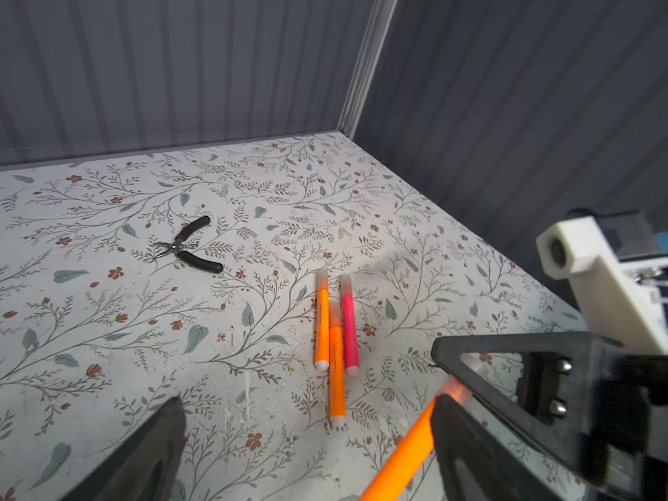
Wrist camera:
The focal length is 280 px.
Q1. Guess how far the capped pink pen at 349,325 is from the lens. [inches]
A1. approximately 13.7 inches

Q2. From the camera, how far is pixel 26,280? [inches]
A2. approximately 10.7 inches

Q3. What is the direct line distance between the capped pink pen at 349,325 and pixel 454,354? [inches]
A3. approximately 6.9 inches

